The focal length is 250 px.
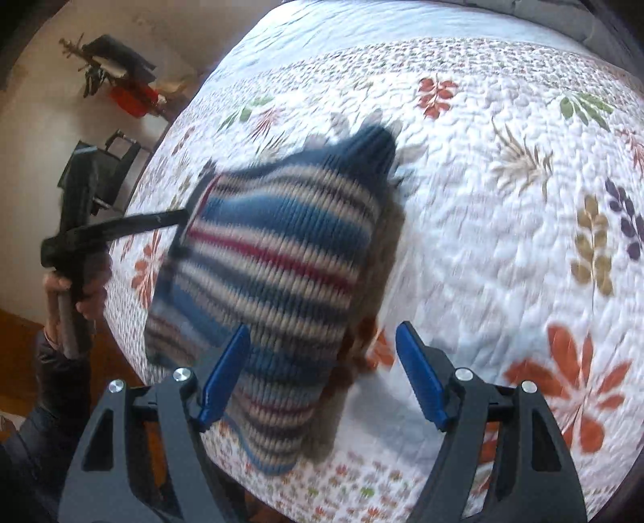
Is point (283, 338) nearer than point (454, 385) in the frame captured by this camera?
No

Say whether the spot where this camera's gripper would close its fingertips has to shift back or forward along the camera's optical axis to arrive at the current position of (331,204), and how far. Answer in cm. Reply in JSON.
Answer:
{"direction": "forward", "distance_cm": 2.4}

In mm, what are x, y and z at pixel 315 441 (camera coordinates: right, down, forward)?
(-7, 168, 193)

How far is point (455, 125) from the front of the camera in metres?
0.214

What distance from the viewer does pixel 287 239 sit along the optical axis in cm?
15.0

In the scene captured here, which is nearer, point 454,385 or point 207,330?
point 454,385

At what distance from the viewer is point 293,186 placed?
16.2 centimetres

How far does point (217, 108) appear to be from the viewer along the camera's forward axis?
1.684 ft

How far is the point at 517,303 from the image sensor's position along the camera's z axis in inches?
5.66

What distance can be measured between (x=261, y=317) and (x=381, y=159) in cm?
14.1

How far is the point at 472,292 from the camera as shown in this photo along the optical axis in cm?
16.4

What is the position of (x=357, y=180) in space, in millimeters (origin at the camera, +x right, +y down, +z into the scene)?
(23, -56, 158)

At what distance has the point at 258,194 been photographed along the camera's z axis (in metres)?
0.185

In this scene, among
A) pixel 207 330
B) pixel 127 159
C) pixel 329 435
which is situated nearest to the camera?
pixel 207 330

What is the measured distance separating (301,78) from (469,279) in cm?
48.0

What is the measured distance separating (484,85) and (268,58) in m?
0.619

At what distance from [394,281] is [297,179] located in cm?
11.2

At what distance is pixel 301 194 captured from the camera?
0.157 meters

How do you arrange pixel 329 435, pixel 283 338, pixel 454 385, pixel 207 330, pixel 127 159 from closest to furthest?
1. pixel 454 385
2. pixel 283 338
3. pixel 207 330
4. pixel 329 435
5. pixel 127 159

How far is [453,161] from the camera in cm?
20.2

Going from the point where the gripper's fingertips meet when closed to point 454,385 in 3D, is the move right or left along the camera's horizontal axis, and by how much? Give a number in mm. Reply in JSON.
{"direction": "right", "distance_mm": 46}

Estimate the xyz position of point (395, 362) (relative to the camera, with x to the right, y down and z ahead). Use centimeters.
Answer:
(5.8, 7.8, 18.1)

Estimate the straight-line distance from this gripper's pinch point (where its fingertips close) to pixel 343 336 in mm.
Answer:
84

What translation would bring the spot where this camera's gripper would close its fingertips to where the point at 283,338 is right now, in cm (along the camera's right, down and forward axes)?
(-2.4, 0.7, 1.1)

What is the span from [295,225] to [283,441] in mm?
146

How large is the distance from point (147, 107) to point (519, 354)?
248.3 centimetres
